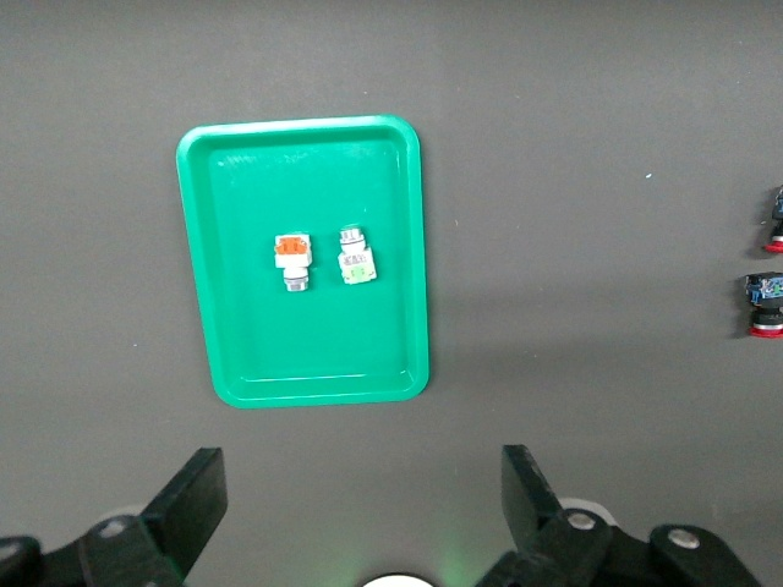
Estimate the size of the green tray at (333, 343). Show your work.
Real size ≈ 33.0 cm
Opposite edges: (296, 121), (314, 403)
Size in the image = √((314 − 296)² + (403 − 121)²) = 283 px
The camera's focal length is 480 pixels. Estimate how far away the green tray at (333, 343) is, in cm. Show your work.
Distance from the camera = focal length × real size / size in the image = 480 × 33.0 / 283 = 56.0 cm
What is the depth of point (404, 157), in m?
0.516
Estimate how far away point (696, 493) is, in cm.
65.2
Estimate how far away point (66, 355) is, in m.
0.596
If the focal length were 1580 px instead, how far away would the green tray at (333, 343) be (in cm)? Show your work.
Distance from the camera = focal length × real size / size in the image = 1580 × 33.0 / 283 = 184.2 cm
